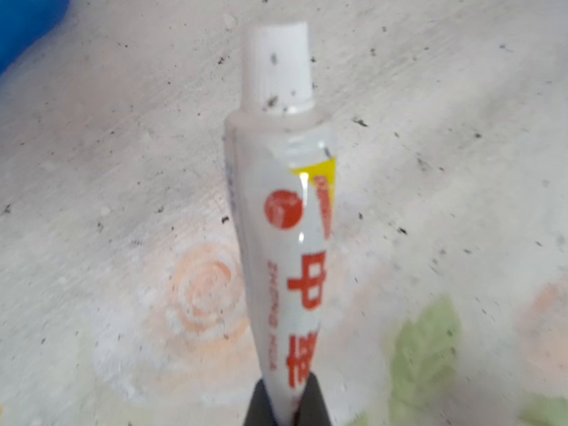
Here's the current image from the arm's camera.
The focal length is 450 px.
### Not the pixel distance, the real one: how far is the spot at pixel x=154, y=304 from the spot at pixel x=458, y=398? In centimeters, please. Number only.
13.2

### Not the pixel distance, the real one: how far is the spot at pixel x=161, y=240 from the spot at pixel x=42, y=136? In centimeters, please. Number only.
5.7

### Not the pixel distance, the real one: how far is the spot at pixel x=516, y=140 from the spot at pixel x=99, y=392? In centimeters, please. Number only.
19.3

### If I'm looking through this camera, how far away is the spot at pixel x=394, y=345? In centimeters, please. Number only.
19.6

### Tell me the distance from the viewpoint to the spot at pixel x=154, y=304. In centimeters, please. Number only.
18.1

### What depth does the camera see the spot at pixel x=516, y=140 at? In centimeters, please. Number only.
19.0

